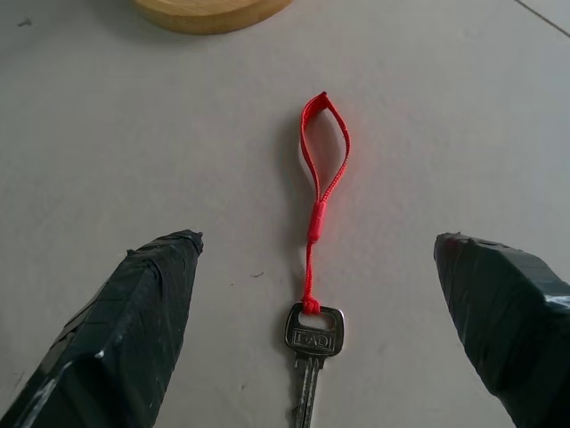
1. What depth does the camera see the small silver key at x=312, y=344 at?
around 0.145 m
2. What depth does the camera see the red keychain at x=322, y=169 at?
around 0.170 m
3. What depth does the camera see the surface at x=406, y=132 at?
around 0.172 m
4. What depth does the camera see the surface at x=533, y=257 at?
around 0.072 m
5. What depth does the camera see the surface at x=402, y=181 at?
around 0.164 m
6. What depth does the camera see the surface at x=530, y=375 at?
around 0.064 m
